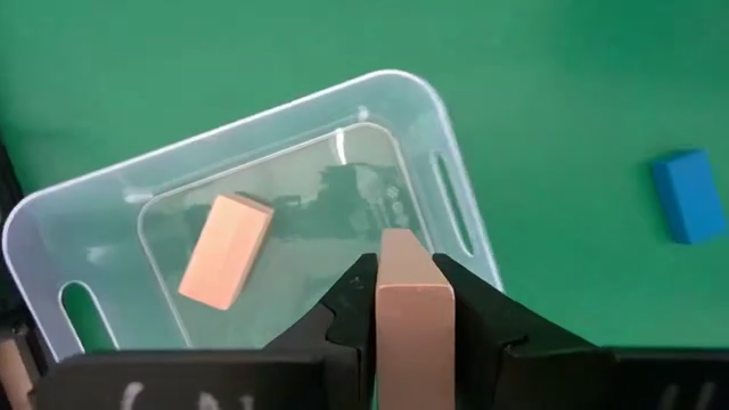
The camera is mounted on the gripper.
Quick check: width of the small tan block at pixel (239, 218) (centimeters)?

Roughly 3.2 centimeters.

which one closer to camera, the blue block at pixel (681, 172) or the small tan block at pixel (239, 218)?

The small tan block, it seems.

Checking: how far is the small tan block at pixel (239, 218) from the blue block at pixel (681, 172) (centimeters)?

Somewhere around 28.9 centimeters.

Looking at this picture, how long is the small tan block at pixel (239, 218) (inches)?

Around 2.5 inches long.

